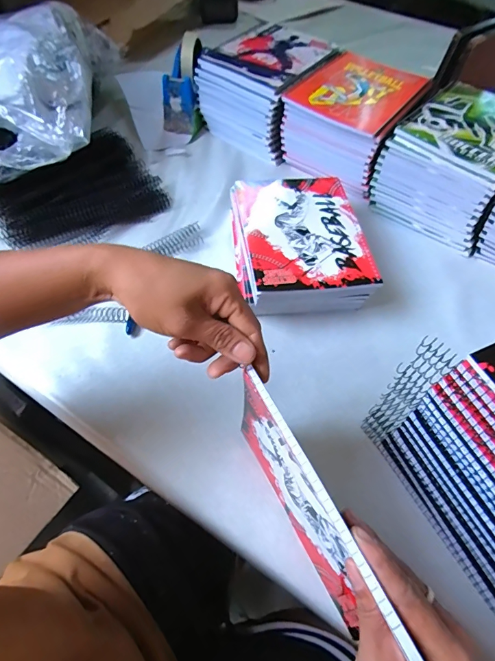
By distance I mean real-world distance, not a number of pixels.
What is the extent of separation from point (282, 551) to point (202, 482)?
9.5cm

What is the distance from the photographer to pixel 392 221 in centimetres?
59.9

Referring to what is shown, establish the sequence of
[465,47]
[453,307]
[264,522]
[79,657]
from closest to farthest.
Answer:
[79,657], [264,522], [453,307], [465,47]

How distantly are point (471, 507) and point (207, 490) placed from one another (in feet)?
0.749

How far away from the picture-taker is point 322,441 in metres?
0.404

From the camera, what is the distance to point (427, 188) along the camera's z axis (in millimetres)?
540

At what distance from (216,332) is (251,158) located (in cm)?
48.0

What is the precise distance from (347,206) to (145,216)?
0.946 feet

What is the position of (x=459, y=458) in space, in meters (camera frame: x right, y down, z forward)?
(0.167, 0.101, 0.311)

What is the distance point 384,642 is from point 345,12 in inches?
51.45

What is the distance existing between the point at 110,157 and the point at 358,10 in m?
0.894

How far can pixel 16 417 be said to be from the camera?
0.845 metres

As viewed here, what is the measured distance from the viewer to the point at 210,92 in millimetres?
646

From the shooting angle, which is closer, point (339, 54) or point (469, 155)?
point (469, 155)

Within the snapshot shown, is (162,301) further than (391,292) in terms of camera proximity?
No

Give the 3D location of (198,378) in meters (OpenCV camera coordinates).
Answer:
(-0.054, 0.053, 0.435)

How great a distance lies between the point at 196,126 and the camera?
0.688 metres

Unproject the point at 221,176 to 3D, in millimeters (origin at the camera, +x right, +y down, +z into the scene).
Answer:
(-42, -247, 630)

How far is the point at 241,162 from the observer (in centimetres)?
65.5

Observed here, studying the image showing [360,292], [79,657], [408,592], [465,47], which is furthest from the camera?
[465,47]

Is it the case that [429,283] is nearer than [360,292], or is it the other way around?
[360,292]

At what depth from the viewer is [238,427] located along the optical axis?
0.409m

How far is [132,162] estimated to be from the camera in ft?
2.032
